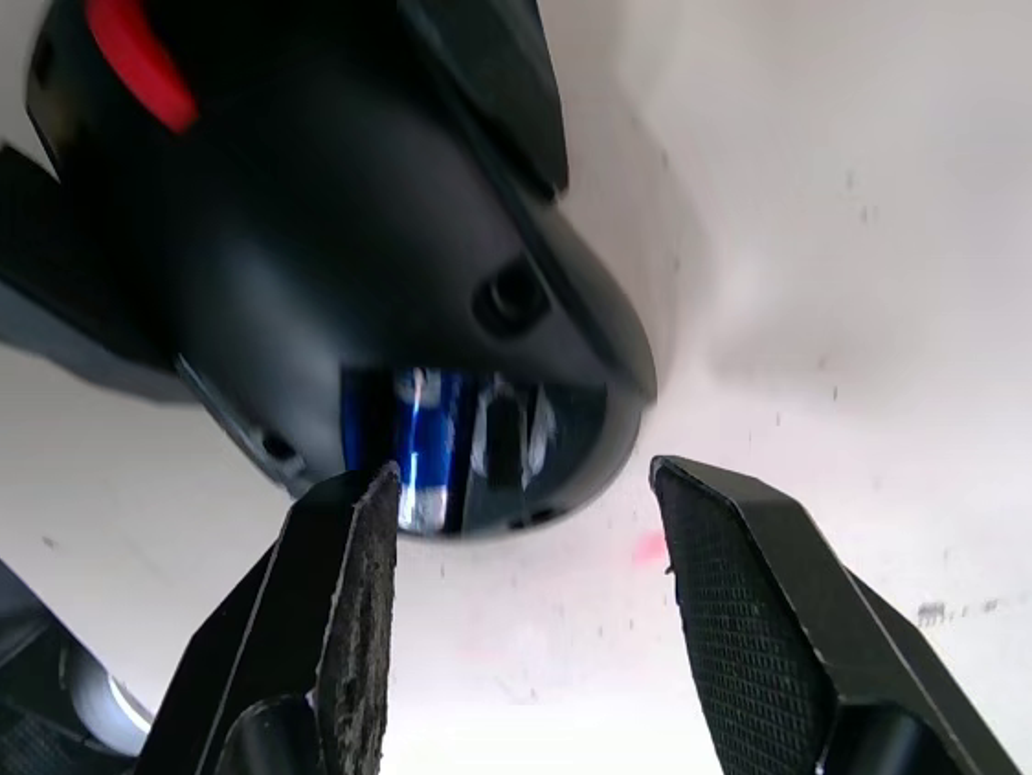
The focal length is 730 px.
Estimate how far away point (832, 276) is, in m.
0.116
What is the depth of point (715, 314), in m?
0.121
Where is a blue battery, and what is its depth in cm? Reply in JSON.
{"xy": [432, 399], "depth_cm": 11.4}
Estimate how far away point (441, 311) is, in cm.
9.7
